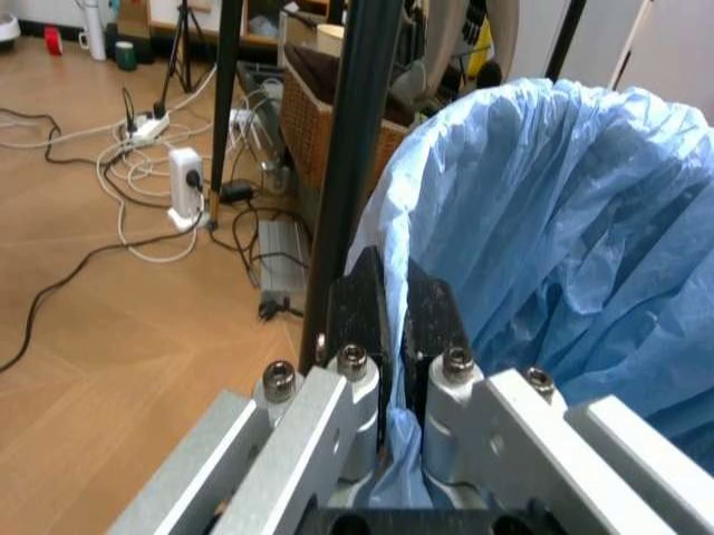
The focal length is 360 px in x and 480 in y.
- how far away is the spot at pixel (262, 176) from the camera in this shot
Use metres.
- 1.265 meters.
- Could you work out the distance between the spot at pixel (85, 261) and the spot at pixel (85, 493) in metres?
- 0.489 meters.
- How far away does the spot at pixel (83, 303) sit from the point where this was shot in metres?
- 0.789 meters.
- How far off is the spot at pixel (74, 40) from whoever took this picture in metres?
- 1.949 meters.
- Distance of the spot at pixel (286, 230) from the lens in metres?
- 1.050 meters.
